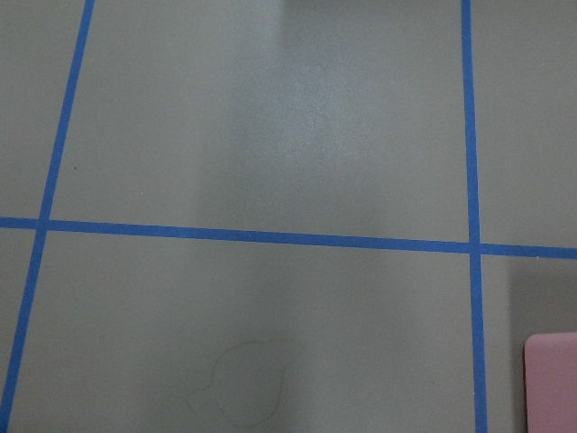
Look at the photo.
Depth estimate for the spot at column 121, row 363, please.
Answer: 0.362 m
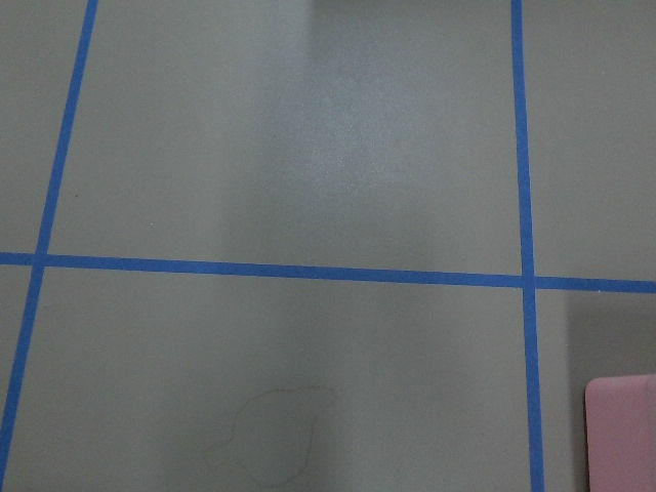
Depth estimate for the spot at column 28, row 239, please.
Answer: 0.396 m
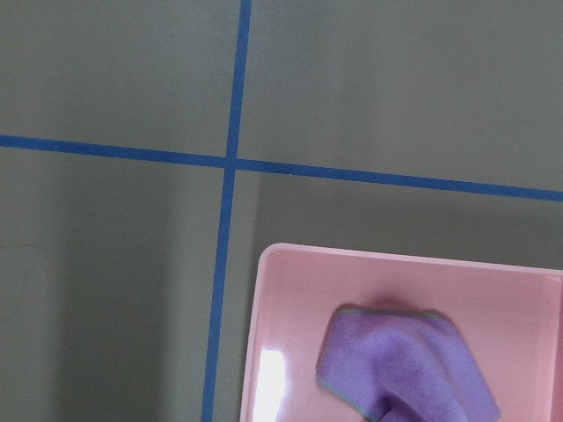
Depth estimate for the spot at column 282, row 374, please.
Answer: 0.379 m
